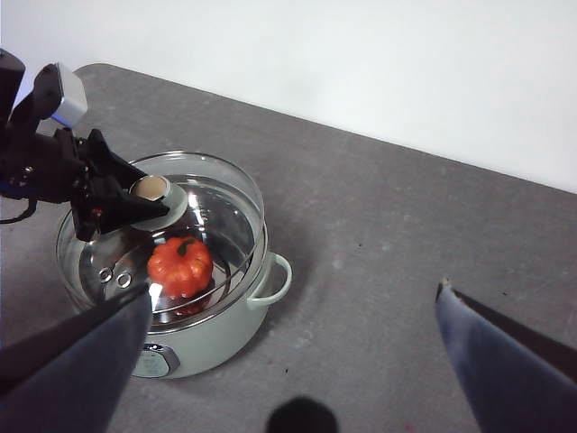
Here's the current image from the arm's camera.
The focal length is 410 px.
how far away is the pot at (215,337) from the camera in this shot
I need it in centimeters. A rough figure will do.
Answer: It's about 45 cm away.
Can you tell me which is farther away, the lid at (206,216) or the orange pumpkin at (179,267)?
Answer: Probably the lid.
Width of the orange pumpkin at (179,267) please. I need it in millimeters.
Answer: roughly 74 mm
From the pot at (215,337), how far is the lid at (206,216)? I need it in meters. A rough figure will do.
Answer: 0.18 m or so.
